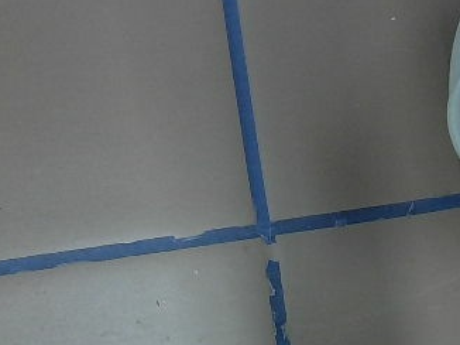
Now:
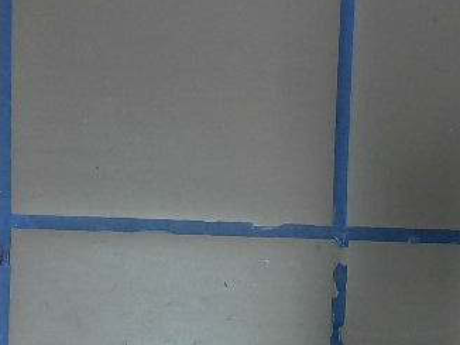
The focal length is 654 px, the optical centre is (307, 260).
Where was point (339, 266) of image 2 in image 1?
[270, 263]
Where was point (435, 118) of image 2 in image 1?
[339, 96]
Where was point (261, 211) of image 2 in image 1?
[180, 222]
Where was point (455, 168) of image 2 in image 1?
[368, 144]
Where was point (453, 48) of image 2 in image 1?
[344, 22]
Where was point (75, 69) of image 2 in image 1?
out of view
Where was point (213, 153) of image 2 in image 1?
[119, 171]
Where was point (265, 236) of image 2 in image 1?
[190, 247]
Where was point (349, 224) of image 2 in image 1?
[272, 219]
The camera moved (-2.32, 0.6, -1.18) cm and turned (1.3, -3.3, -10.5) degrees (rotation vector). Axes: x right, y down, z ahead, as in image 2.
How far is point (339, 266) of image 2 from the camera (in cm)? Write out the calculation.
Same point in image 1: (270, 263)
Lens distortion: small
Without the rotation = (270, 263) rotated by (-1.3, 3.3, 10.5) degrees = (306, 274)
Disparity in x = 306 − 339 = -33 px
Pixels from centre = 306 − 307 = -1 px
Depth = (focal length × move right − pixels from centre × move ahead) / disparity = (654 × (-2.32) − (-1) × (-1.18)) / (-33) = (-1517.28 − 1.18) / (-33) = -1518.46 / (-33) = 46.0 cm
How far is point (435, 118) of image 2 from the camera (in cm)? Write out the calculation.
Same point in image 1: (339, 96)
Lens distortion: small
Without the rotation = (339, 96) rotated by (-1.3, 3.3, 10.5) degrees = (405, 123)
Disparity in x = 405 − 435 = -30 px
Pixels from centre = 405 − 307 = 98 px
Depth = (focal length × move right − pixels from centre × move ahead) / disparity = (654 × (-2.32) − 98 × (-1.18)) / (-30) = (-1517.28 − (-115.64)) / (-30) = -1401.64 / (-30) = 46.7 cm
